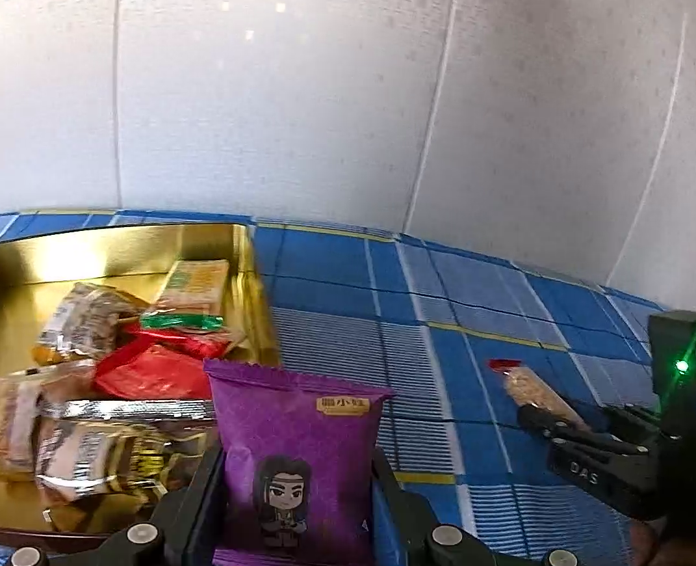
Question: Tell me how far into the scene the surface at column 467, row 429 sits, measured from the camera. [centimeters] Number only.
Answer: 25.4

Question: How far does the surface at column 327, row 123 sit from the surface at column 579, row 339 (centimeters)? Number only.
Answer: 38.4

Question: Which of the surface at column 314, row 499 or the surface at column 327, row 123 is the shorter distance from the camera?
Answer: surface at column 314, row 499

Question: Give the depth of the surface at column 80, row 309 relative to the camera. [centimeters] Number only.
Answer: 24.1

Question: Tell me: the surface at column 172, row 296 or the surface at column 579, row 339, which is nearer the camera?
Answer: surface at column 172, row 296

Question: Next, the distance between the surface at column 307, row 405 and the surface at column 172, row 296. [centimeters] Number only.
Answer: 21.3

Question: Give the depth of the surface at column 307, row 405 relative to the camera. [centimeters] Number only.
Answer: 9.0

